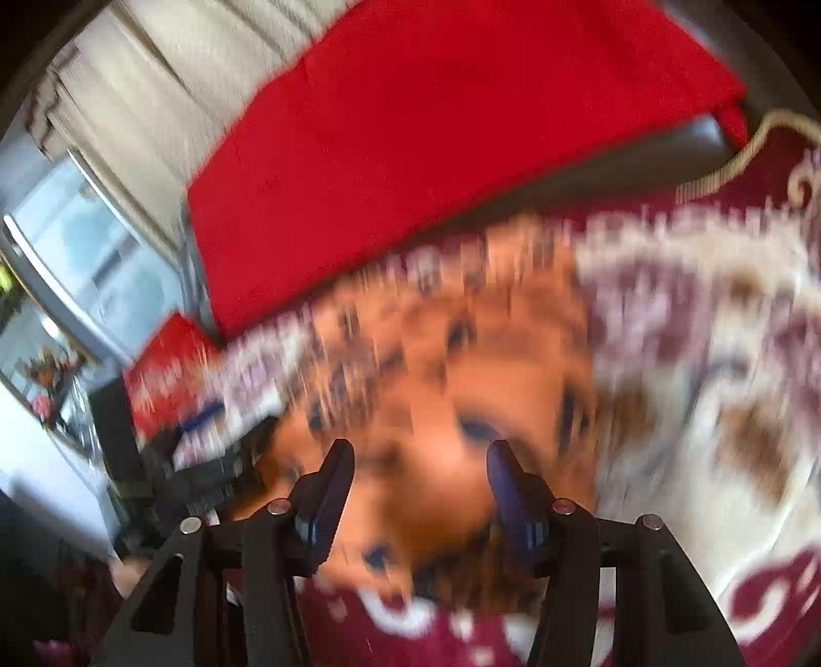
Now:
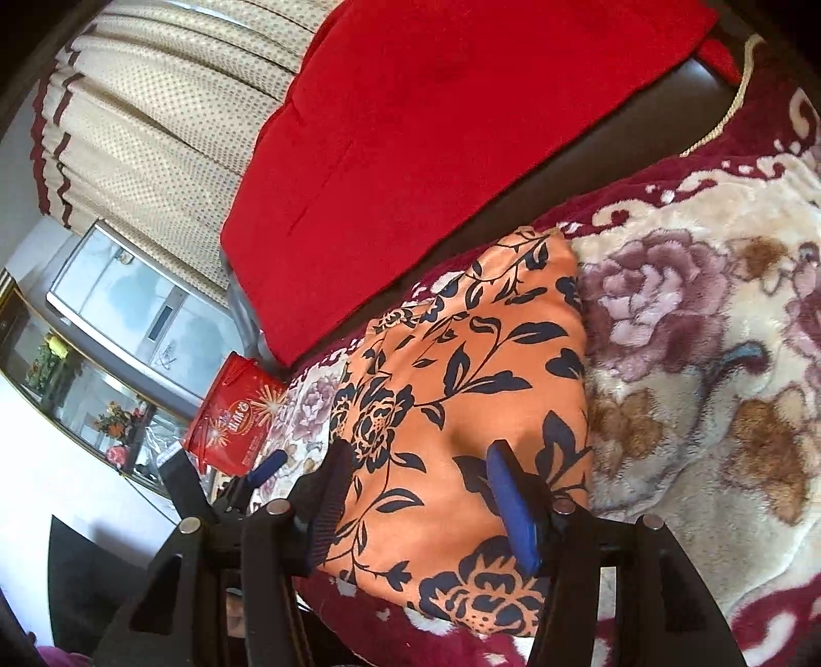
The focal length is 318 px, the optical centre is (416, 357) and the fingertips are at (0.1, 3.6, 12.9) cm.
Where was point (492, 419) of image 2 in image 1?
[488, 409]
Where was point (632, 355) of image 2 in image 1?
[625, 354]
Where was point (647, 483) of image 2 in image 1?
[642, 472]
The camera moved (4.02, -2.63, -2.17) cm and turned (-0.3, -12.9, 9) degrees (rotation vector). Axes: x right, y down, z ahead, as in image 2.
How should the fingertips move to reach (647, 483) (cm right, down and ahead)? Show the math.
Match in image 1: (642, 472)
Lens distortion: too large to triangulate
Depth by eye ≈ 12.3 cm
Right of the camera ≈ 12.0 cm
Down from the camera ≈ 6.5 cm
Offset = (right, down, depth) - fingertips = (12.0, 6.5, 12.3) - (0.1, 3.6, 12.9) = (11.9, 2.9, -0.6) cm
Between the fingers? no
